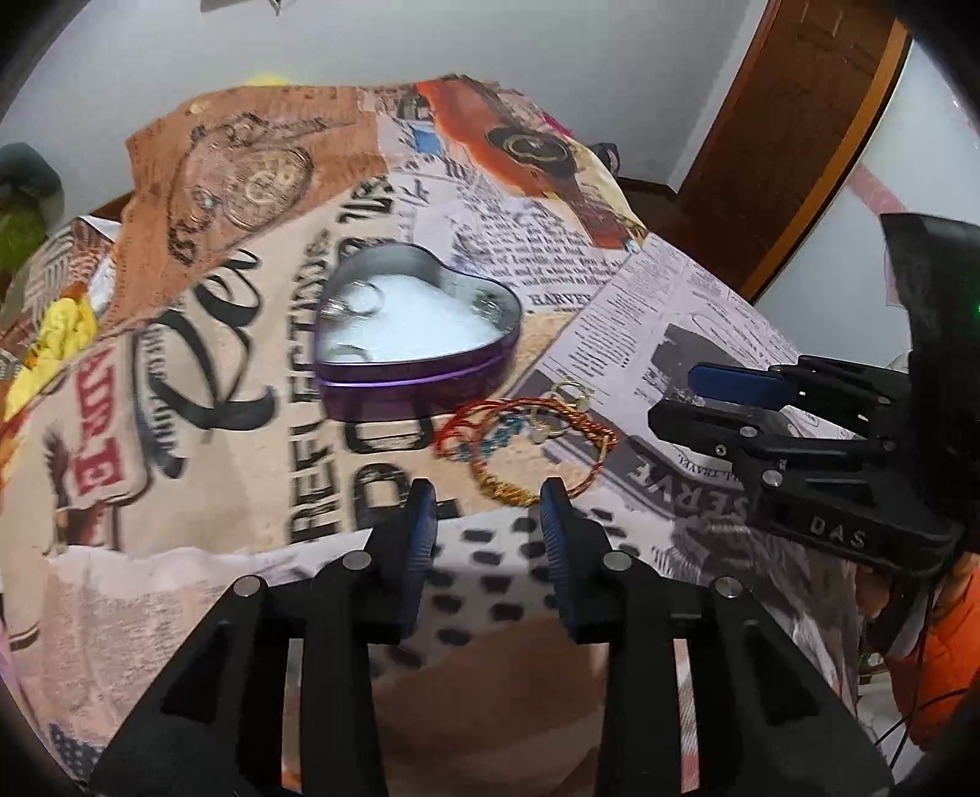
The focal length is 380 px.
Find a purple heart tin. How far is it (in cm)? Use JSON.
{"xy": [406, 388], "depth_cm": 14.8}
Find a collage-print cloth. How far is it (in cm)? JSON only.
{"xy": [182, 460], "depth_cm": 14.4}
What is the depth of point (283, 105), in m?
0.37
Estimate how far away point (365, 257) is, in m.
0.19
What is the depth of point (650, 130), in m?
1.43
